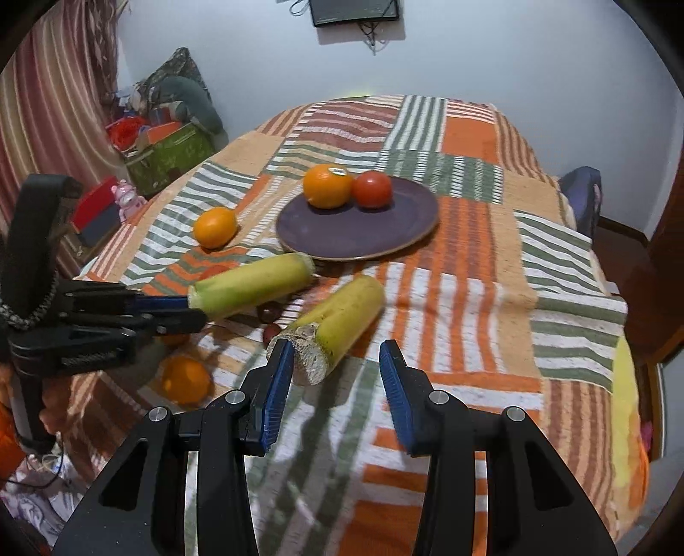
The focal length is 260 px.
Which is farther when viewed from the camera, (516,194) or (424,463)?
(516,194)

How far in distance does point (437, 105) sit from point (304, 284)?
57.0 cm

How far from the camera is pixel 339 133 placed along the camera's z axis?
1.536 ft

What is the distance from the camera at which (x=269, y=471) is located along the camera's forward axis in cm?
12.7

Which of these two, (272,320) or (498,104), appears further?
(498,104)

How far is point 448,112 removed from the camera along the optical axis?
0.474 meters

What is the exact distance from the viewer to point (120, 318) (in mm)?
118

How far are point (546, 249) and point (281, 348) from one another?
0.306 m

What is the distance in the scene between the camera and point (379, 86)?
1.009 m

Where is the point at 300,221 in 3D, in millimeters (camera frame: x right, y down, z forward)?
(-42, -77, 322)

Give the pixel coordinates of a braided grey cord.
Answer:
(27, 322)

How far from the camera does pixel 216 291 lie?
0.623ft

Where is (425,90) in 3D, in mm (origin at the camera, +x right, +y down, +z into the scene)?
(434, -916, 956)

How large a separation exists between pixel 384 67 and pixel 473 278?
1.247 m

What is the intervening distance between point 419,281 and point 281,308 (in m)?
0.122

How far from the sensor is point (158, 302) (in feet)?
0.557

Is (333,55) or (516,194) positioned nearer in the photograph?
(516,194)

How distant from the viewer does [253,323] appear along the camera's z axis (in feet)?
0.739
